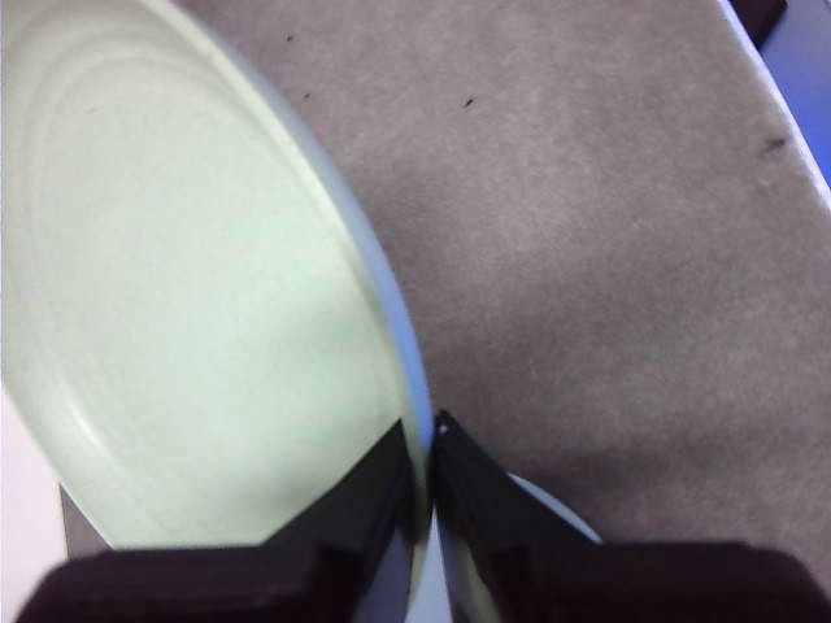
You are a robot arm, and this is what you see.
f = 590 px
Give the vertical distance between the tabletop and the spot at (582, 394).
0.0cm
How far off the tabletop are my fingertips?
17.3cm
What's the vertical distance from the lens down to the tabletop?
27.7cm
